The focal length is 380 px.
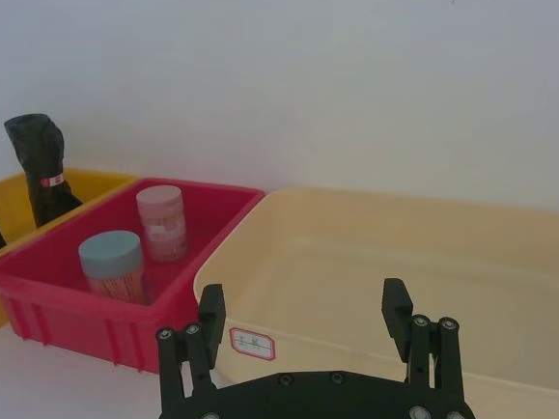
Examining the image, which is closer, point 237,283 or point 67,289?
point 67,289

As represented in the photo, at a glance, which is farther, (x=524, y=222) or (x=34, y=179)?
(x=34, y=179)

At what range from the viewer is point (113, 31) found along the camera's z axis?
0.454 m

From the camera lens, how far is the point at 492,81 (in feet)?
1.198

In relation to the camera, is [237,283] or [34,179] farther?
[34,179]

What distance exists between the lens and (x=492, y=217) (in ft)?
1.331

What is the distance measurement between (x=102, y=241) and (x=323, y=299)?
217 millimetres

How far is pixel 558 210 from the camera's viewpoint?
0.393 m

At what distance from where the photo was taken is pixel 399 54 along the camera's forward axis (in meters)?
0.380

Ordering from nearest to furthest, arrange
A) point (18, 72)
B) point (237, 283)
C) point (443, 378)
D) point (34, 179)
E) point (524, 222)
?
point (443, 378), point (237, 283), point (524, 222), point (34, 179), point (18, 72)

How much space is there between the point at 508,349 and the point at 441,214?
0.153m

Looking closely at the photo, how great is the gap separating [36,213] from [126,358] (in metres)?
0.257

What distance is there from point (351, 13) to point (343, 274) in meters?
0.274

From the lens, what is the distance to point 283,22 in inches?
15.68

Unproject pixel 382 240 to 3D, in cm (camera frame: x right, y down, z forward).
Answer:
(12.4, 3.8, 45.2)

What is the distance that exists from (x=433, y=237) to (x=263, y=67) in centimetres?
27.3

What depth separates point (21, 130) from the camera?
41.2 cm

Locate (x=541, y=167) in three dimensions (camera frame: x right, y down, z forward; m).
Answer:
(0.272, -0.044, 0.384)

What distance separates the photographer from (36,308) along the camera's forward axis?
0.309 meters

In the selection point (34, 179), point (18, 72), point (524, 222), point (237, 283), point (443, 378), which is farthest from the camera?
point (18, 72)

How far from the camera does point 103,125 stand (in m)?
0.512

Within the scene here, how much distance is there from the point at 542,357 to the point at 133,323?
0.338 metres

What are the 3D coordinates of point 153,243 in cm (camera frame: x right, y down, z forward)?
(-14.3, 3.9, 43.3)
